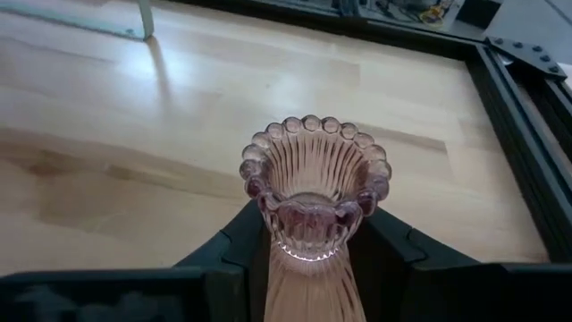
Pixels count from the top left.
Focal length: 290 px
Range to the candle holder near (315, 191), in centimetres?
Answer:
10.5
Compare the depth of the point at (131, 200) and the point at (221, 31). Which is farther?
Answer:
point at (221, 31)
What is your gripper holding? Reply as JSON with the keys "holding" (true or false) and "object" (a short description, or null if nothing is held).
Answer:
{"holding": true, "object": "pink translucent glass piece with a beaded rim"}
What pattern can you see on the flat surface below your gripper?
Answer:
It has a light wood grain with some darker brown streaks.
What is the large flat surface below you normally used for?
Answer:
It is normally used for putting things on or working at.
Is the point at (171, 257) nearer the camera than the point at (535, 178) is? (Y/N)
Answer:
Y
